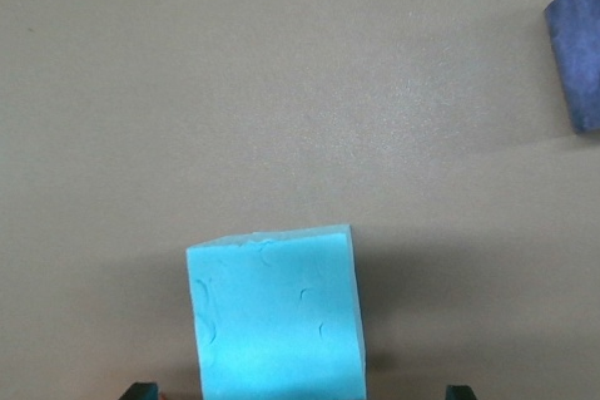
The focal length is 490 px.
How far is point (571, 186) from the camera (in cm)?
22.4
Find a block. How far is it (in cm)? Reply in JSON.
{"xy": [273, 294], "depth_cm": 16.6}
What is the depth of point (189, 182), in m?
0.228
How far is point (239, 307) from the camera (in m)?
0.166
